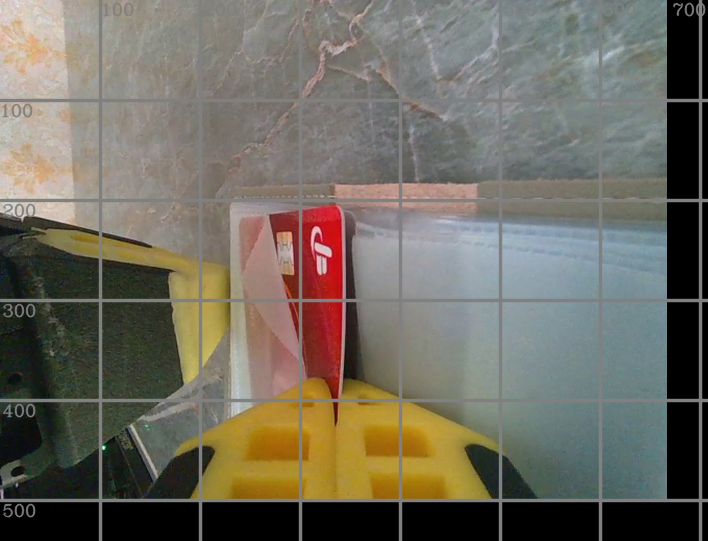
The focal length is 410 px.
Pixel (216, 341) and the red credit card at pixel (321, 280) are 5.6 cm apart.
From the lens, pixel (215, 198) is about 16.5 cm away.
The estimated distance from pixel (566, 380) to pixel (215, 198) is 13.9 cm.
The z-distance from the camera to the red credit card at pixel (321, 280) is 9.4 cm.
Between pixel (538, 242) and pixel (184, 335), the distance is 9.7 cm.
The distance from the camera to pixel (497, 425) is 7.1 cm.
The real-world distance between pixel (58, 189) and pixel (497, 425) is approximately 61.1 cm.
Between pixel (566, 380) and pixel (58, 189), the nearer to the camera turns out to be pixel (566, 380).
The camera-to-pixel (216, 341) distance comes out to 13.1 cm.
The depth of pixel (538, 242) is 6.6 cm.
